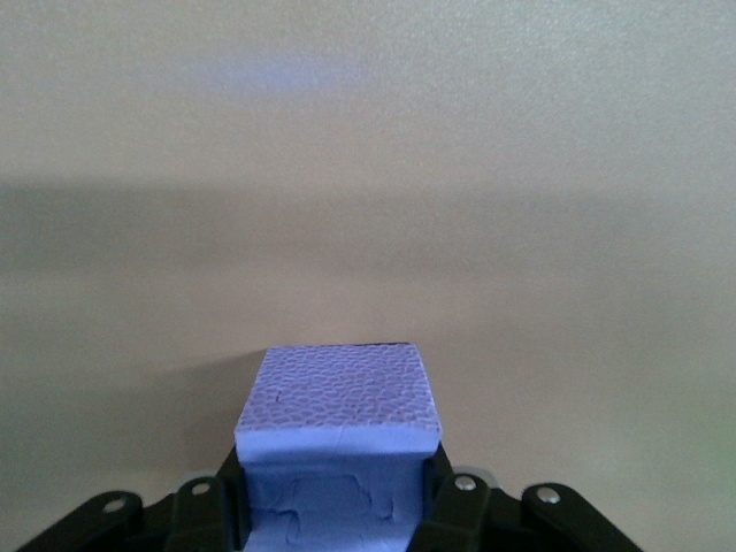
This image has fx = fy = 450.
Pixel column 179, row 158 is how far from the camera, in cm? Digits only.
14.8

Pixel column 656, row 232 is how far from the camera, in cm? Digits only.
18.0

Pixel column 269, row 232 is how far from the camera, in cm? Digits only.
16.1

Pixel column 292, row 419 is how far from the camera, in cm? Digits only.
12.4

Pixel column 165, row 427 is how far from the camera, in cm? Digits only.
18.3

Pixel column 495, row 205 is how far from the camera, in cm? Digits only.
16.7

